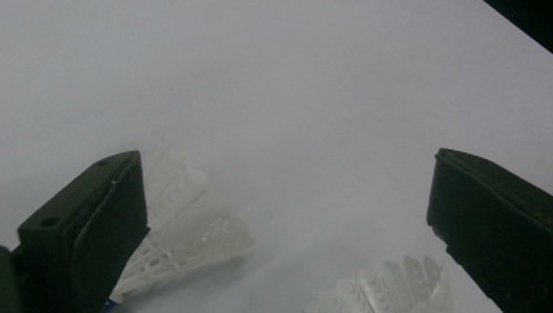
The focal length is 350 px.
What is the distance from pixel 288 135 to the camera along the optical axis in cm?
22.2

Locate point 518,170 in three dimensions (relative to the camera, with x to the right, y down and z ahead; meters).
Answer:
(0.170, 0.010, 0.257)

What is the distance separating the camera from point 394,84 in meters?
0.28

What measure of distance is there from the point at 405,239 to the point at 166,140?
0.15m

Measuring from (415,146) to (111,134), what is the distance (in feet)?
0.64

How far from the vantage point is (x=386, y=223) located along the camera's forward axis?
20.7cm

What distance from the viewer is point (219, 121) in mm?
214

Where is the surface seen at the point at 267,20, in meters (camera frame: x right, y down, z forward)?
(-0.007, -0.111, 0.279)

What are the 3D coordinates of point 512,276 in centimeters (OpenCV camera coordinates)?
(4.6, 2.4, 7.3)

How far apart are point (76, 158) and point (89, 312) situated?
13.5cm

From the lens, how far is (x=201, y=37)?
0.819 ft

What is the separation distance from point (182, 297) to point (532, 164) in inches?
10.21

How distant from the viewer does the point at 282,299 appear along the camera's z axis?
169 millimetres

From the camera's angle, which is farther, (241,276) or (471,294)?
(471,294)

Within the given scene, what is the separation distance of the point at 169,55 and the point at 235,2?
85 mm

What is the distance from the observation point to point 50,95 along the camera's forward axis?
0.19 m

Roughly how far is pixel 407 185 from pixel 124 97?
0.18m

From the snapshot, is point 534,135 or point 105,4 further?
point 534,135

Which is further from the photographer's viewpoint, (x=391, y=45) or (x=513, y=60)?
(x=513, y=60)

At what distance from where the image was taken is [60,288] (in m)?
0.06

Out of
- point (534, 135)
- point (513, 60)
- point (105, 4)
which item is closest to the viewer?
point (105, 4)

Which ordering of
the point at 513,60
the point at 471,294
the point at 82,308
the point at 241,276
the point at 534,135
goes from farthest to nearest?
the point at 513,60, the point at 534,135, the point at 471,294, the point at 241,276, the point at 82,308

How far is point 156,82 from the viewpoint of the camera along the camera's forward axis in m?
0.22
